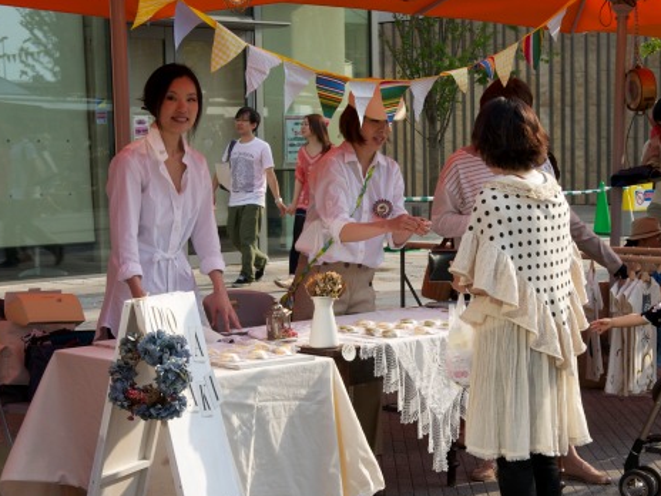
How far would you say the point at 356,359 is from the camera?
17.1ft

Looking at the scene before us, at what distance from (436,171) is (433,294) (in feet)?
35.0

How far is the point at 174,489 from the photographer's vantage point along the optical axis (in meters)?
4.70

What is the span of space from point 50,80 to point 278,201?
8.62 ft

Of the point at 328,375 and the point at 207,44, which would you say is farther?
the point at 207,44

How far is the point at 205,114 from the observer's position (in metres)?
14.8

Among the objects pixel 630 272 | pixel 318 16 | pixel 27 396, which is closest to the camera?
pixel 27 396

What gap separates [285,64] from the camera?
224 inches

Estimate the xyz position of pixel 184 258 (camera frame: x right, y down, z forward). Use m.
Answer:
(-0.60, 0.04, 5.47)

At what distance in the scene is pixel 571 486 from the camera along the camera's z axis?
614 centimetres

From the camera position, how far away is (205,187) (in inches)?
221

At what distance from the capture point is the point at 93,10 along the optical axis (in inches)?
313

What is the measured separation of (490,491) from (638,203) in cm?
1246

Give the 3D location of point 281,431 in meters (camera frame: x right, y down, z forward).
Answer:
(-0.18, 0.65, 4.73)

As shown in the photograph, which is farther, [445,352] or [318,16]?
[318,16]

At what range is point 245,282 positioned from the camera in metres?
13.4

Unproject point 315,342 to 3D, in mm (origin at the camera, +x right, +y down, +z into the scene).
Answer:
(-58, 367, 5121)

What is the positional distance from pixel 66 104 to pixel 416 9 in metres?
5.52

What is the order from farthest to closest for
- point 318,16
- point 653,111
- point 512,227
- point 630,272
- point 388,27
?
point 388,27 → point 318,16 → point 653,111 → point 630,272 → point 512,227

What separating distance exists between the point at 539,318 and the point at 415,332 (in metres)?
0.95

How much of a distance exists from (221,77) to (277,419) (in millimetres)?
10517

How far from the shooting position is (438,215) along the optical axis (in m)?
6.12

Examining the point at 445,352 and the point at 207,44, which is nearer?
the point at 445,352
